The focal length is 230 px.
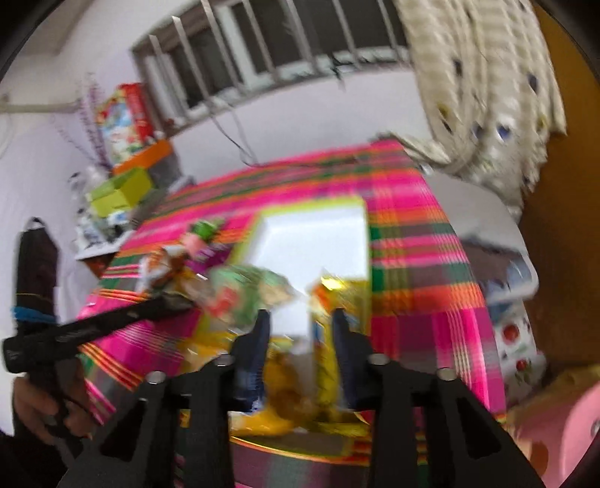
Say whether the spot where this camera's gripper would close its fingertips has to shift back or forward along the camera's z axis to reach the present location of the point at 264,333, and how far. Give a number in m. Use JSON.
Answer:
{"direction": "back", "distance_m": 0.027}

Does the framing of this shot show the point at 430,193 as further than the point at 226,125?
No

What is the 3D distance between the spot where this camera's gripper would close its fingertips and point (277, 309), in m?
0.108

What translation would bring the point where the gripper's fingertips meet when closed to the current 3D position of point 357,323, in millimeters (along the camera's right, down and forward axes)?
(44, 16, 40)

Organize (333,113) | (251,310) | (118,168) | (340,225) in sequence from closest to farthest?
1. (251,310)
2. (340,225)
3. (333,113)
4. (118,168)

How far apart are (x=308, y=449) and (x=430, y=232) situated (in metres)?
0.261

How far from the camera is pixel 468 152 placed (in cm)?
52.0

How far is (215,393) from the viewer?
60mm

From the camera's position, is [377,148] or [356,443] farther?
[377,148]

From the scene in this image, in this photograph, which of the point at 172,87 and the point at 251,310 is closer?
the point at 251,310

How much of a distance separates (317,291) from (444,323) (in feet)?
0.395

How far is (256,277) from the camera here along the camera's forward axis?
8.58 inches

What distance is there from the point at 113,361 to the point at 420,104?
985 mm

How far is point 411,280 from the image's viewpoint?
0.213 metres

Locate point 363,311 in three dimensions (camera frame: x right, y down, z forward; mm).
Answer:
(50, 43, 173)

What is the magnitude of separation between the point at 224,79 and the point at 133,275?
2.508 ft

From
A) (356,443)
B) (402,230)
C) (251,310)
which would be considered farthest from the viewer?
(402,230)

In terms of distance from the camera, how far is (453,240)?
0.756 feet

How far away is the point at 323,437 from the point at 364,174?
418 mm

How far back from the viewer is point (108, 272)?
17.95 inches

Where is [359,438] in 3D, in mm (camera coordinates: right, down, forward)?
(44, 132, 125)

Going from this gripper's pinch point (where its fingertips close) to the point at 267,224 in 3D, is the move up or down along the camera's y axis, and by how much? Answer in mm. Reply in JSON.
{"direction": "up", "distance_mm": 82}

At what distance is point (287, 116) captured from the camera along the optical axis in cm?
69.5

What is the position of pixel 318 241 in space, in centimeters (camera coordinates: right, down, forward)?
(2.4, -1.8, 29.5)

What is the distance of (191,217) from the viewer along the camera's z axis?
1.623ft

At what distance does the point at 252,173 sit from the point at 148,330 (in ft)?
1.549

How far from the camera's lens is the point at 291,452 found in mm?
110
